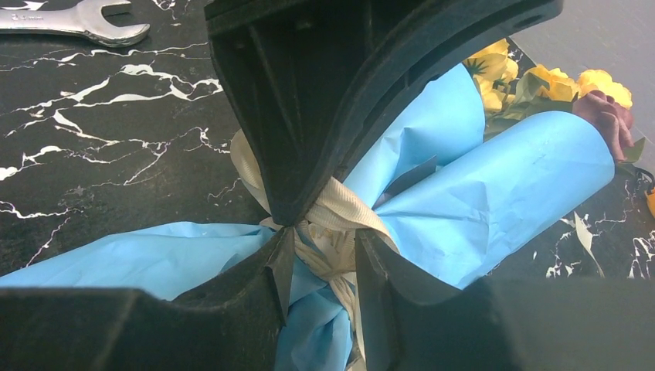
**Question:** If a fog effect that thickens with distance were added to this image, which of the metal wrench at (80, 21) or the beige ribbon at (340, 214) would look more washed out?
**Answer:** The metal wrench.

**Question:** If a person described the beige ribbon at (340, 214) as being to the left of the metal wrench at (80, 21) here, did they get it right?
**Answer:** No.

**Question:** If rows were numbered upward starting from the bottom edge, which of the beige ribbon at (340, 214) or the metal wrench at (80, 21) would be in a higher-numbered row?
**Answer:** The metal wrench.

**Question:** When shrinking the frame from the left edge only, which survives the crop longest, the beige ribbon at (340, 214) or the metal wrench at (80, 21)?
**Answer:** The beige ribbon.

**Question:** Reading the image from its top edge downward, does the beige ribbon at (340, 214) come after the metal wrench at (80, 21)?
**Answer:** Yes.

